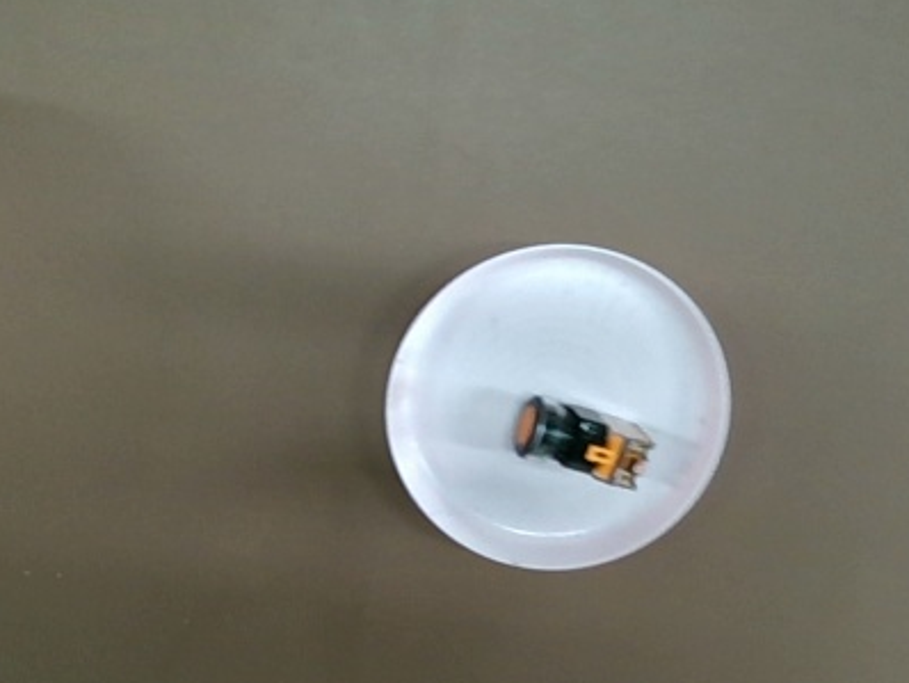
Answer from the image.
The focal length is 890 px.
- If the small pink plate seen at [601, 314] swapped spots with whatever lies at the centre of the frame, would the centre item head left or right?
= right
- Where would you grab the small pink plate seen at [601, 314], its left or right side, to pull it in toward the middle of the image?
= left
